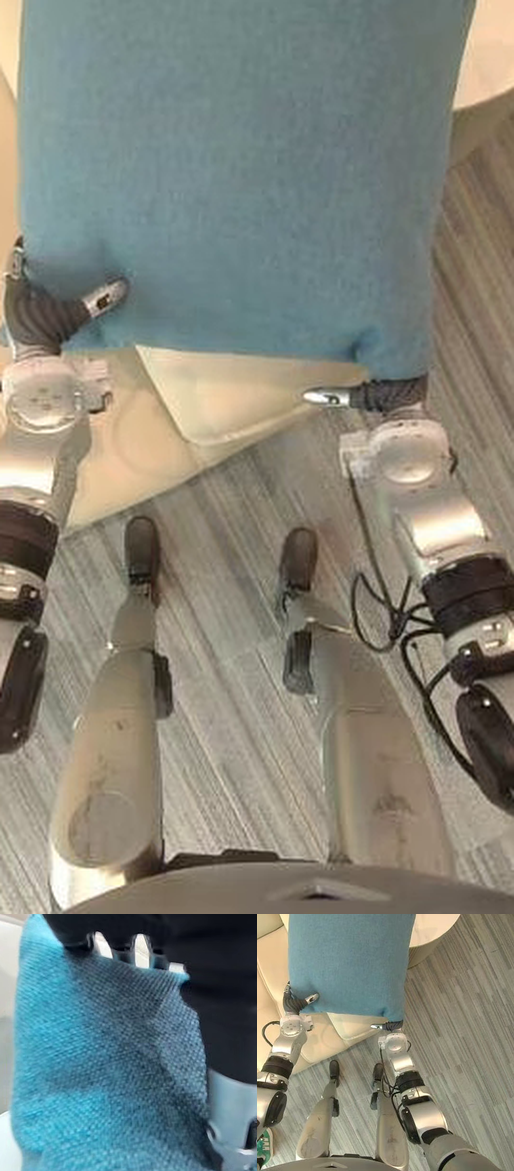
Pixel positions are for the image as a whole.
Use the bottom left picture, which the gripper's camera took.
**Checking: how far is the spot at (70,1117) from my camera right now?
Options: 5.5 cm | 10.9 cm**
10.9 cm

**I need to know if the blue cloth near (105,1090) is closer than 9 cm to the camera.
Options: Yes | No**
No

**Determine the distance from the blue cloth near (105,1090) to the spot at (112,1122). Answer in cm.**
1.7 cm

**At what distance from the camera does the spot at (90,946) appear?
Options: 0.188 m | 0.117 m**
0.117 m

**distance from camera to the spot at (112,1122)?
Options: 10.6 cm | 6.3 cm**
10.6 cm

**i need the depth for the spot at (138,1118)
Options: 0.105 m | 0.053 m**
0.105 m

